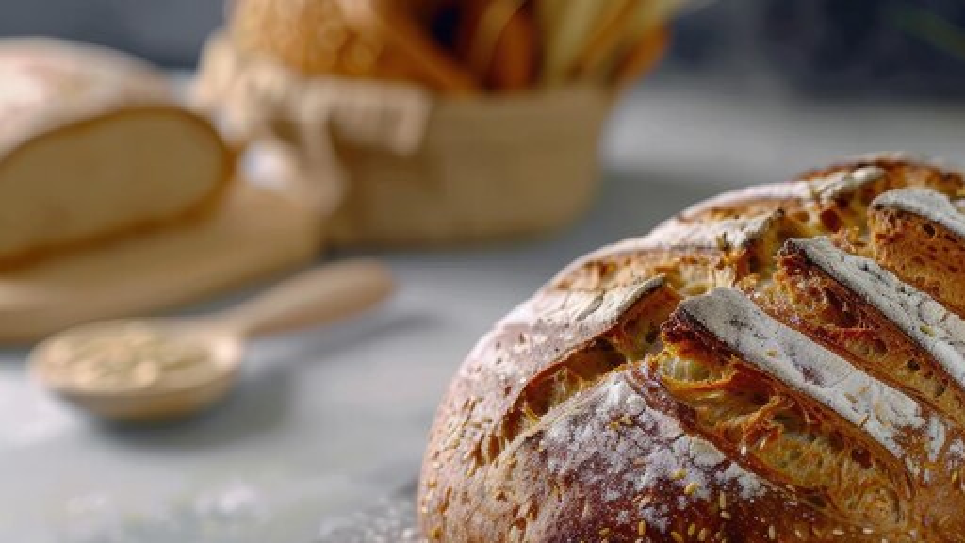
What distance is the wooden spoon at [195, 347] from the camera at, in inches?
44.9 in
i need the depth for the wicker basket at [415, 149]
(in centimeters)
125.3 cm
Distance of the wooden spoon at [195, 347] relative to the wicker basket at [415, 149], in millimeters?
185 mm
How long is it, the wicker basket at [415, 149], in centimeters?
22.4 cm
